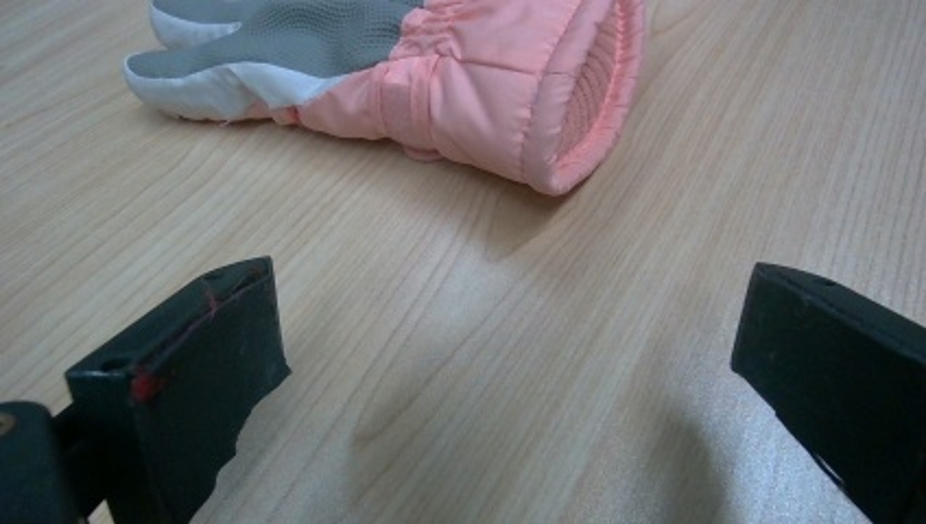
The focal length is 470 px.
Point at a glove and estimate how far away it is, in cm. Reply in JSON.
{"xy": [488, 81], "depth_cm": 12.8}
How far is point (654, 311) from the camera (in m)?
0.120
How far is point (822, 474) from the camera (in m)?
0.095
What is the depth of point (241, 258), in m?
0.146
